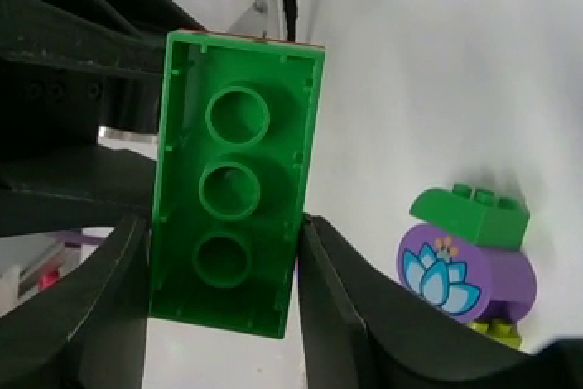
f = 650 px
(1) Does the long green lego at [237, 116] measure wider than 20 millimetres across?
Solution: Yes
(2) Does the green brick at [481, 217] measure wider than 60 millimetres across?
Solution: No
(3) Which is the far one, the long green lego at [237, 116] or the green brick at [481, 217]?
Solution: The green brick
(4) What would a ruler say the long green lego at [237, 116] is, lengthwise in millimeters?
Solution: 63 millimetres
